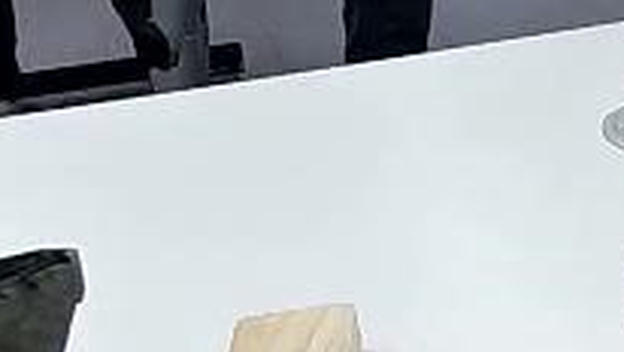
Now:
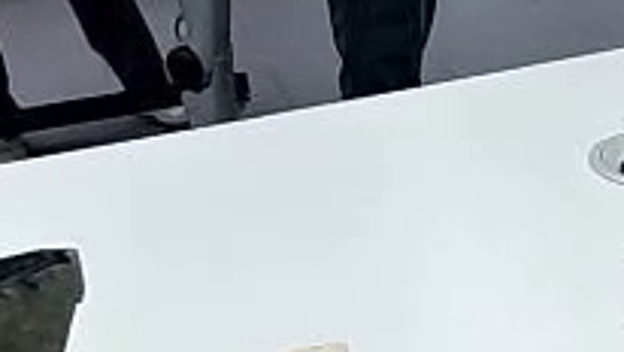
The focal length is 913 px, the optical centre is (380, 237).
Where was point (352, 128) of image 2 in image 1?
[355, 93]
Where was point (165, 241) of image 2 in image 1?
[168, 198]
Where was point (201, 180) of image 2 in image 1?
[205, 139]
